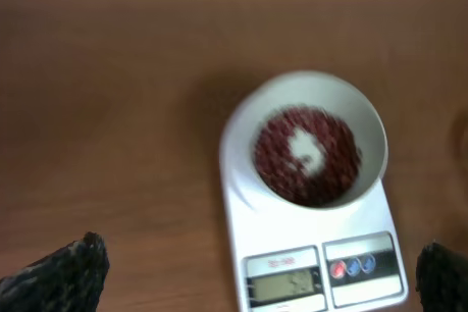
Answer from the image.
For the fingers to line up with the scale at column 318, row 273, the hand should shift 4 centimeters right.
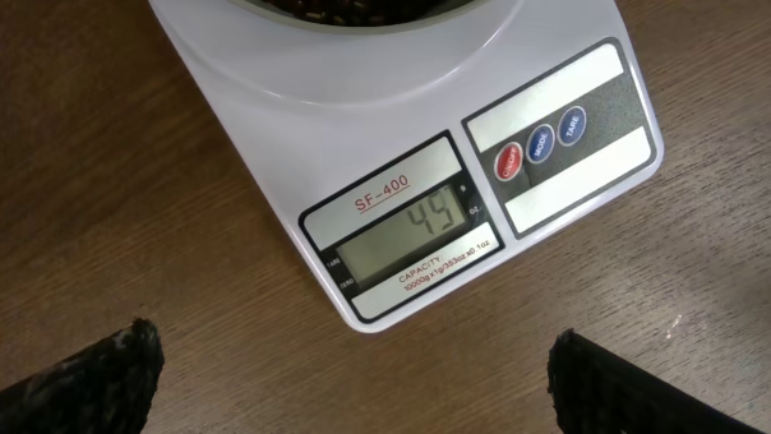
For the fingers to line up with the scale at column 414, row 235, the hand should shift 2 centimeters right.
